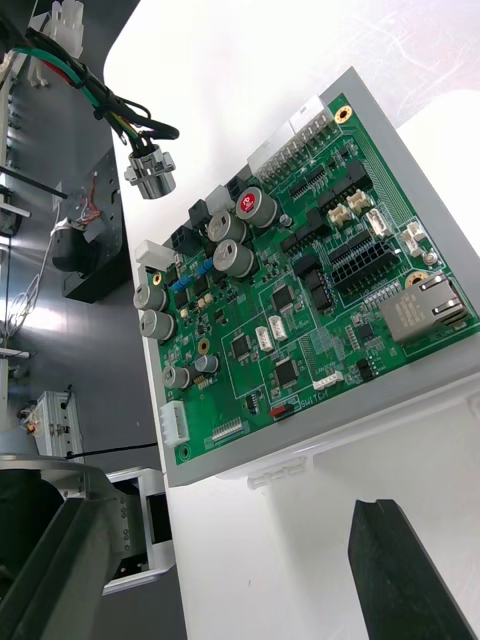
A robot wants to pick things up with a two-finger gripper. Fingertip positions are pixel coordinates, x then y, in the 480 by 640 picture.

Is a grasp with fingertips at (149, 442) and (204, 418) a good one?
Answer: Yes

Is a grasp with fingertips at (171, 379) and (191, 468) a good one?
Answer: No

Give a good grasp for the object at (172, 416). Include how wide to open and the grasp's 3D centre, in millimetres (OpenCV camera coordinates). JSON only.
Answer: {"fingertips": [[156, 438], [197, 410]], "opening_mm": 40, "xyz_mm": [-34, 61, 230]}

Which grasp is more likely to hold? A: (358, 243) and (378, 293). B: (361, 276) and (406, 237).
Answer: A

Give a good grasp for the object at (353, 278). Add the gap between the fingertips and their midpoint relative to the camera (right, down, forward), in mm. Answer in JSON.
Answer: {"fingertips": [[301, 318], [440, 210]], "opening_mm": 72, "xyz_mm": [56, -22, 168]}

